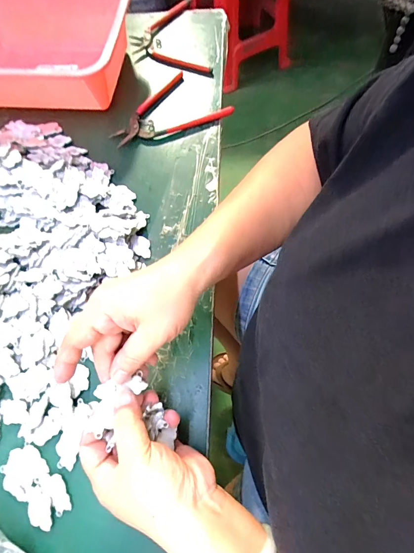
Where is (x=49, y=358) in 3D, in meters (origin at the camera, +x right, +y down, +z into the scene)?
(-0.162, 0.086, 0.315)

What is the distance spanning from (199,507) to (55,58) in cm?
65.6

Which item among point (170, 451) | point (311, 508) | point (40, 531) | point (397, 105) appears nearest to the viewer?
point (311, 508)

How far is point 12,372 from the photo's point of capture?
12.26 inches

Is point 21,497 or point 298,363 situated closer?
point 298,363

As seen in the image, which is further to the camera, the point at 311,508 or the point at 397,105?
the point at 397,105

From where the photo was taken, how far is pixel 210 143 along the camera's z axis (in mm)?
415

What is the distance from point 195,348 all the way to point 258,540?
16.3cm

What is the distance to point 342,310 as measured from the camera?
0.548ft

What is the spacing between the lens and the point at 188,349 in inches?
12.31

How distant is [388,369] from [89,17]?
1.970 ft

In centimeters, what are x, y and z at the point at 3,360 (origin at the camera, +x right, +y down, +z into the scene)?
(-21.0, 8.8, 31.6)

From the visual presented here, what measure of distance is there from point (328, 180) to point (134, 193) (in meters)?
0.250

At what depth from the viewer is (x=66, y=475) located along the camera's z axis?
27.7 centimetres

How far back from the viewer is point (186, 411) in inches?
11.40

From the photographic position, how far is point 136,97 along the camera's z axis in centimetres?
44.8

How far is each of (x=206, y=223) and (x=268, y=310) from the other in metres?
0.100

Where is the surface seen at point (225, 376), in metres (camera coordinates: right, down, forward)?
(0.046, 0.244, 0.722)

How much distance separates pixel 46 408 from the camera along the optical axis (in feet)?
0.978

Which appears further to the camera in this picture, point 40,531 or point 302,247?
point 40,531

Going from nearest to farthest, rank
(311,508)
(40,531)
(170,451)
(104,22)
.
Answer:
(311,508) < (170,451) < (40,531) < (104,22)

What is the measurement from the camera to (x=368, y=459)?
0.136 m

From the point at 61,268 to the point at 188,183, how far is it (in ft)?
0.608
